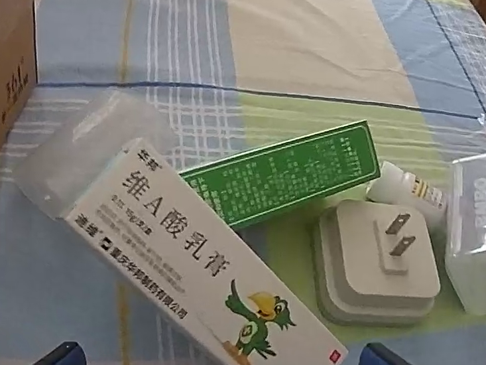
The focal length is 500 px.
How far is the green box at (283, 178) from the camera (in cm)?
22.1
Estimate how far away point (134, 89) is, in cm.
30.0
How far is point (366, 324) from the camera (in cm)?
24.9
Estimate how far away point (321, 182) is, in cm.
22.6
